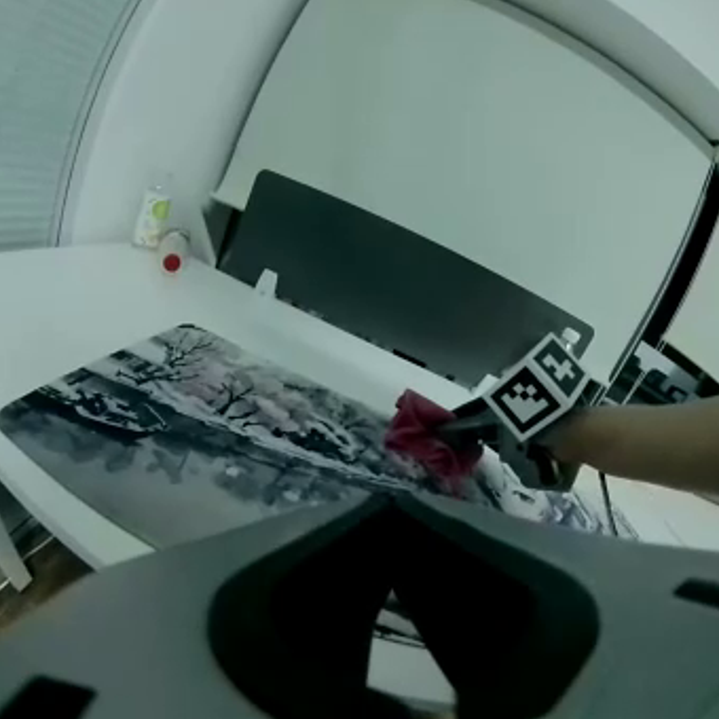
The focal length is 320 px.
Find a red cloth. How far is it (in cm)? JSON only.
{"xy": [415, 426], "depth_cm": 41.2}
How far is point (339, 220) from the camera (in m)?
0.622
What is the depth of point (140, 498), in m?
0.184
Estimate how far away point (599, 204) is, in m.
0.738
